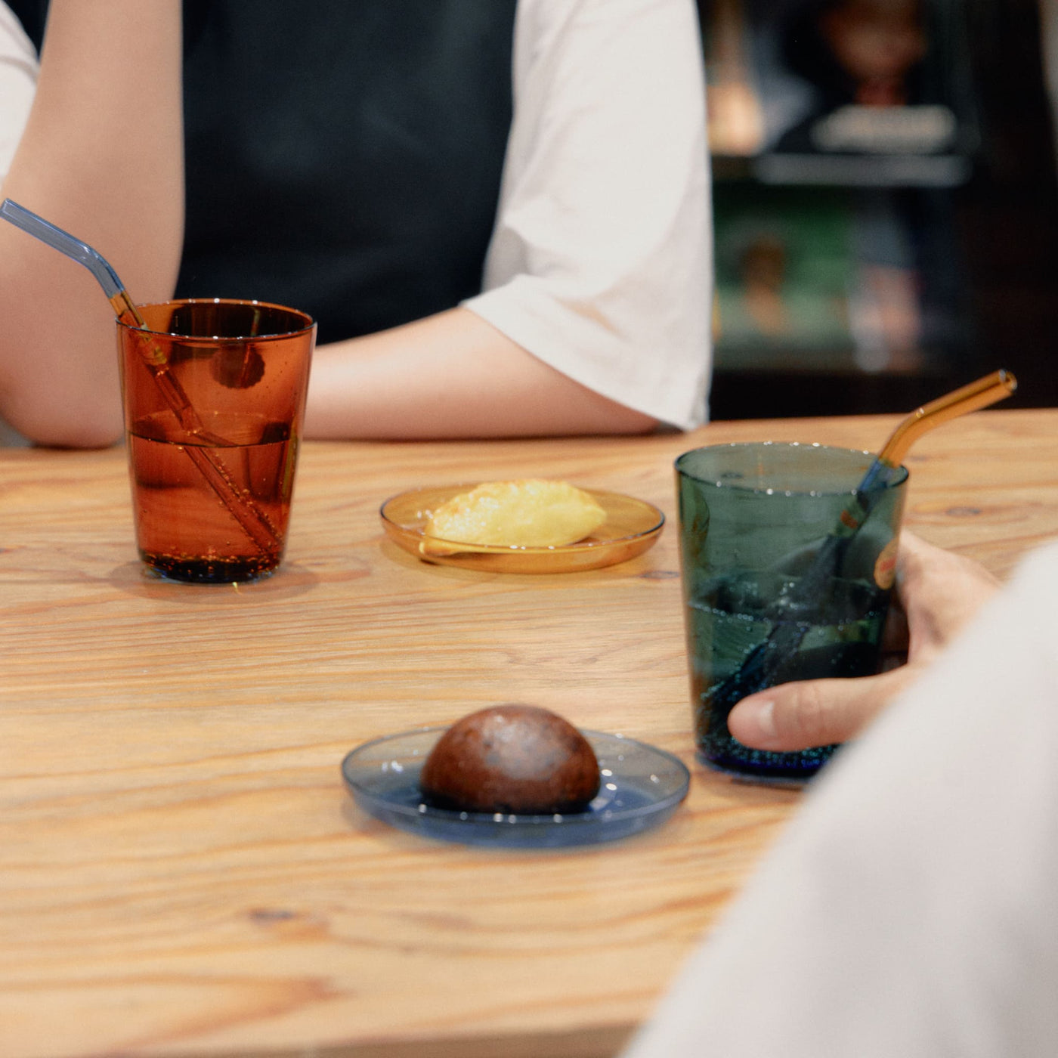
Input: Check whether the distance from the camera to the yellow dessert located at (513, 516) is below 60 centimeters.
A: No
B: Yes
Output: A
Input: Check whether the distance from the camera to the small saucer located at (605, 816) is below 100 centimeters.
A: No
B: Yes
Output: B
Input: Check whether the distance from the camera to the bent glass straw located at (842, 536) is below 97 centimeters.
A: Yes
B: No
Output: A
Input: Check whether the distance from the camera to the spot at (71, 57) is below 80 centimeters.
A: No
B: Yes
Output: A
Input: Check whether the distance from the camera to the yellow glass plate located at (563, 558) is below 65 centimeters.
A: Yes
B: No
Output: B
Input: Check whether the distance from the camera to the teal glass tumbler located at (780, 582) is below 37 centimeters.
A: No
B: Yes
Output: A
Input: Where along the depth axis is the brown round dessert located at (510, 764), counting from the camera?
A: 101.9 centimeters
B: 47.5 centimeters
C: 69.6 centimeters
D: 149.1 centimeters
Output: C
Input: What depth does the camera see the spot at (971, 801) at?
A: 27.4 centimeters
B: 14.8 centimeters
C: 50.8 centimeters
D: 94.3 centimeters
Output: C
